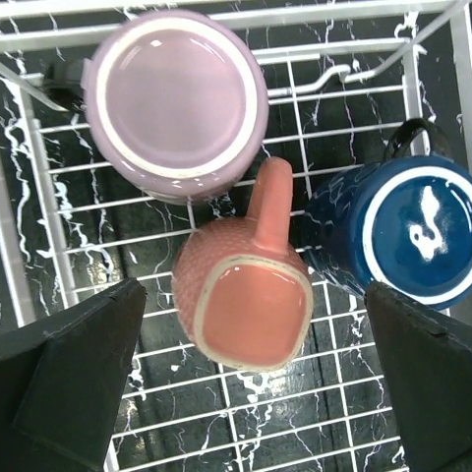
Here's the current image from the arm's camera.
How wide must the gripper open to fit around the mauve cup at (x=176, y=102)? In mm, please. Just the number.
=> 81
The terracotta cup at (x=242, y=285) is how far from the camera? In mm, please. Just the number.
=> 163
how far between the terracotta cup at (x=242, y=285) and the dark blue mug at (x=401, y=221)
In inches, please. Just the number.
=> 3.5
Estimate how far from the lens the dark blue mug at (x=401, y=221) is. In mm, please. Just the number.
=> 192
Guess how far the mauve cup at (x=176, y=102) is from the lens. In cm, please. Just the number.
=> 17.0
